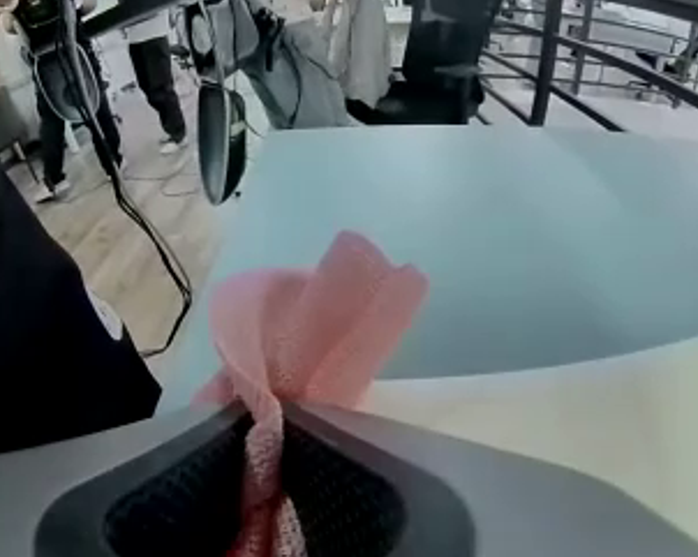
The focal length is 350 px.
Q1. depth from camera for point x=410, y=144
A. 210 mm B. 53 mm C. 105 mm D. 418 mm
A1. D.

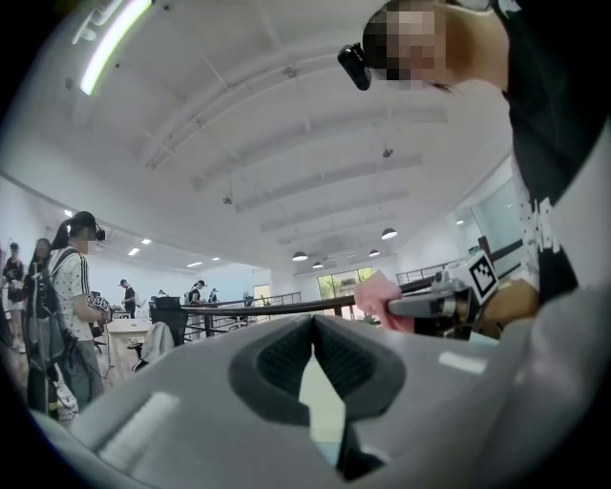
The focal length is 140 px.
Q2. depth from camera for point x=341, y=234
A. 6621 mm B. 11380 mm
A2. A.

